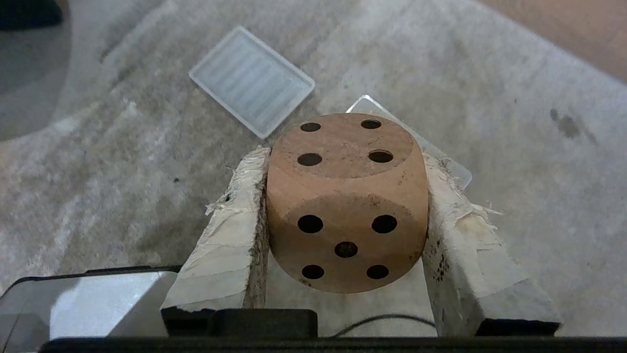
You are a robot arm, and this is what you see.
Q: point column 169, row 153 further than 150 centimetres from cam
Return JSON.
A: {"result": false}
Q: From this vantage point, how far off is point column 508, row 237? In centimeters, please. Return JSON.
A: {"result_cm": 61.1}
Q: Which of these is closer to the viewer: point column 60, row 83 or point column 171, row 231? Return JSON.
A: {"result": "point column 171, row 231"}
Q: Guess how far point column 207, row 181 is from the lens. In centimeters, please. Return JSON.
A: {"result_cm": 70.0}
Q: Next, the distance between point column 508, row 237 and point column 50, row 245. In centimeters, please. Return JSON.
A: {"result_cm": 97.7}
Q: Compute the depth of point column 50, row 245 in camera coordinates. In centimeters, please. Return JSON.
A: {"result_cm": 69.8}
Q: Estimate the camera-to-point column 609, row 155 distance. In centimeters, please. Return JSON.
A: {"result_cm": 63.2}
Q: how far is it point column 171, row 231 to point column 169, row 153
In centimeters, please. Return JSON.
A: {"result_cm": 18.0}
